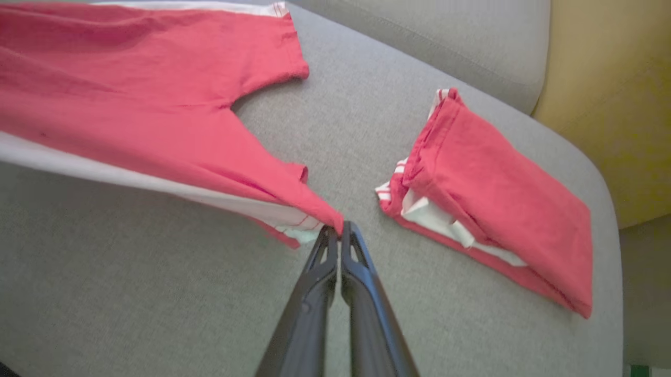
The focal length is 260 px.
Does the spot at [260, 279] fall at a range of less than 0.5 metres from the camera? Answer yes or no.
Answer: yes
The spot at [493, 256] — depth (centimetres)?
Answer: approximately 23 centimetres
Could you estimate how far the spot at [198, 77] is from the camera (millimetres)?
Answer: approximately 251 millimetres
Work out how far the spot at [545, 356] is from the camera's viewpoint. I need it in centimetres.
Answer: approximately 22 centimetres
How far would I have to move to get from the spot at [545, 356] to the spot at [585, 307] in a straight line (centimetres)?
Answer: approximately 6 centimetres
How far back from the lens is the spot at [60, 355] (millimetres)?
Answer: approximately 172 millimetres
